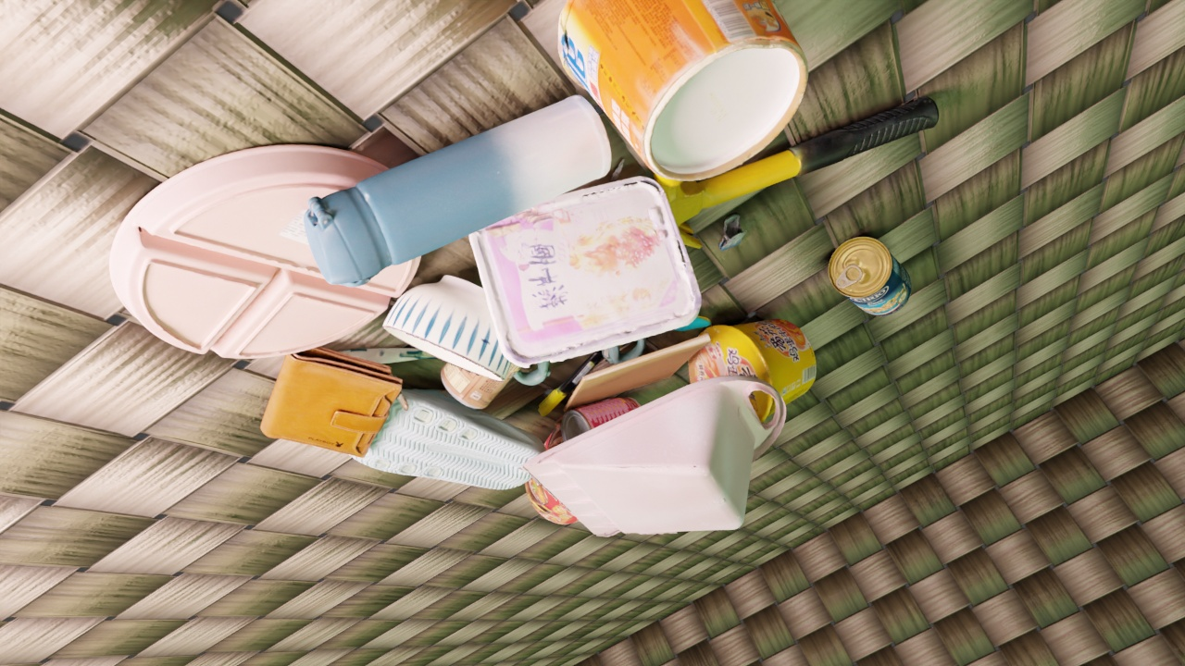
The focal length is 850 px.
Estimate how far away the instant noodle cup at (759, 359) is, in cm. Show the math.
Edges: (688, 368), (817, 368)
True size across the line of sight ≈ 16.4 cm
Size in the image = 817 − 688 = 129 px
Depth = focal length × true size ÷ size in the image = 850 × 16.4 ÷ 129 = 108.1 cm
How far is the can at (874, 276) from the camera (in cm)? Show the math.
Edges: (839, 246), (900, 307)
True size across the line of sight ≈ 10.9 cm
Size in the image = √((900 − 839)² + (307 − 246)²) = 86 px
Depth = focal length × true size ÷ size in the image = 850 × 10.9 ÷ 86 = 107.7 cm
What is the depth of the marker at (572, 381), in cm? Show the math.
Edges: (539, 413), (601, 352)
True size across the line of sight ≈ 10.6 cm
Size in the image = √((601 − 539)² + (413 − 352)²) = 87 px
Depth = focal length × true size ÷ size in the image = 850 × 10.6 ÷ 87 = 103.6 cm
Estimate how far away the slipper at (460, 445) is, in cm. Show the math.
Edges: (383, 424), (543, 450)
True size across the line of sight ≈ 17.8 cm
Size in the image = √((543 − 383)² + (450 − 424)²) = 162 px
Depth = focal length × true size ÷ size in the image = 850 × 17.8 ÷ 162 = 93.4 cm
